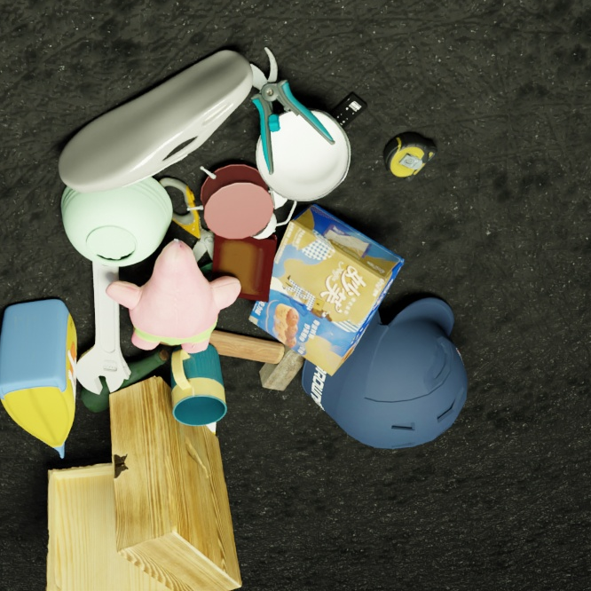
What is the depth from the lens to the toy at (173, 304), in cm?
114.1
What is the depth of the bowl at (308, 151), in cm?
102.3
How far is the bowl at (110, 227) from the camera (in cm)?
108.2
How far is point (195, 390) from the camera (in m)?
1.216
